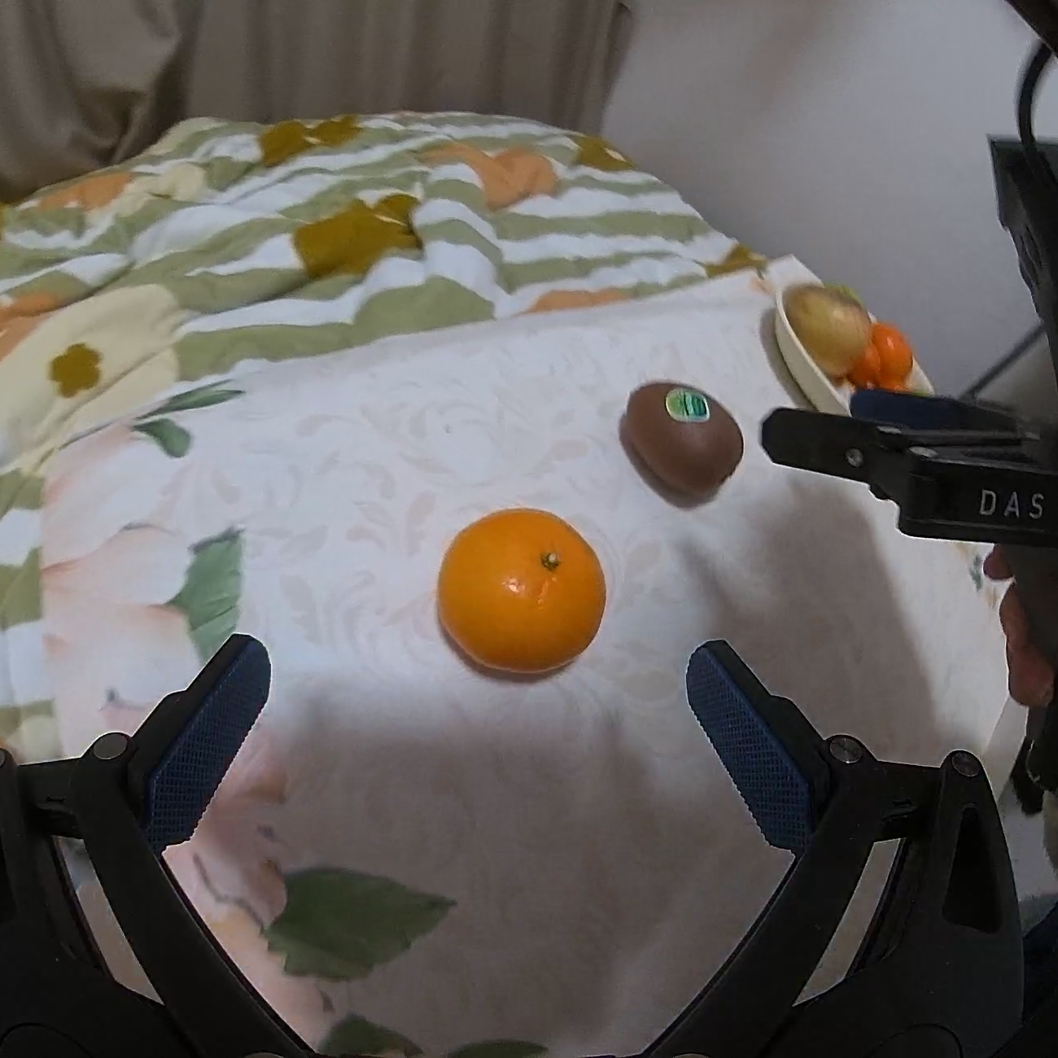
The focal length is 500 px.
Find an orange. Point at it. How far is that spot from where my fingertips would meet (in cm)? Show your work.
Where the fingertips would meet: pixel (480, 629), depth ~ 13.1 cm
Orange: pixel (522, 601), depth ~ 15.1 cm
Ahead = object depth - fingertip depth = 15.1 - 13.1 = 2.0 cm
Right of the fingertips ~ 1.3 cm
Down from the fingertips ~ -0.3 cm
Straight-line distance = sqrt(ahead**2 + right**2 + down**2) = sqrt(2.0**2 + 1.3**2 + (-0.3)**2) = 2.4 cm
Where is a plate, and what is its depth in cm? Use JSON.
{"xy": [801, 366], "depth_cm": 28.3}
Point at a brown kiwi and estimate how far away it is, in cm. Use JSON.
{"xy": [679, 439], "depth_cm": 21.3}
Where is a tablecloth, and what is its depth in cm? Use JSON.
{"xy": [402, 457], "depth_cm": 22.4}
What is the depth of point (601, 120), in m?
1.091
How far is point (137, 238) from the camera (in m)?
0.533
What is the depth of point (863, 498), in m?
0.265
